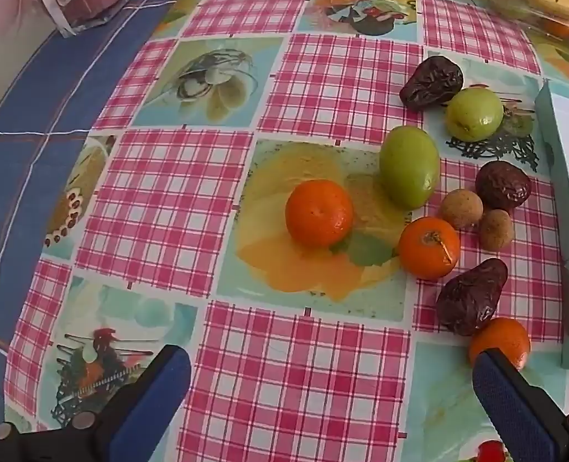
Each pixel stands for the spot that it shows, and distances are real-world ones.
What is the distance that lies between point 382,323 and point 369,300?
16 millimetres

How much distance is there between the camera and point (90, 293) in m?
0.215

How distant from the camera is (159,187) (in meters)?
0.240

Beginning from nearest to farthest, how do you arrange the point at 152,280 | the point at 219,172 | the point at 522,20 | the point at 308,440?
1. the point at 308,440
2. the point at 152,280
3. the point at 219,172
4. the point at 522,20

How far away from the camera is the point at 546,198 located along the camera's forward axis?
19.6 cm

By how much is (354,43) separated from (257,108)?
0.364ft

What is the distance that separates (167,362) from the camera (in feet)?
0.293

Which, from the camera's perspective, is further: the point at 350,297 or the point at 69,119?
the point at 69,119

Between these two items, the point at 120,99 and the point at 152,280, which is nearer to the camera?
the point at 152,280

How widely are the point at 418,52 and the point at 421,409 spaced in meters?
0.283

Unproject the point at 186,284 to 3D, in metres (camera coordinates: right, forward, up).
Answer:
(-0.063, 0.209, -0.033)

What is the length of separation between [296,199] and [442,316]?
10.3 cm

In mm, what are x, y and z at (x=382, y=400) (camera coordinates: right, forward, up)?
(52, 165, -94)

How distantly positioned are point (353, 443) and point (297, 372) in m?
0.051

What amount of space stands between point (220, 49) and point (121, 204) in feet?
0.563

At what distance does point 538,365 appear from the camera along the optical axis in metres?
0.156

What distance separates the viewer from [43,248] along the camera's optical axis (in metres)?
0.238

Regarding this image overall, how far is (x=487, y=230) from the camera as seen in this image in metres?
0.180

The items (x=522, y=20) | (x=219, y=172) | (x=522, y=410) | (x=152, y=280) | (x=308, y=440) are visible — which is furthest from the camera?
(x=522, y=20)

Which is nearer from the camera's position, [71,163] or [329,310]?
[329,310]

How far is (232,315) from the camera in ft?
0.646

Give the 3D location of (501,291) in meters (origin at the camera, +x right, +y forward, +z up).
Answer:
(0.122, 0.162, -0.034)

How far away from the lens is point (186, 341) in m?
0.194
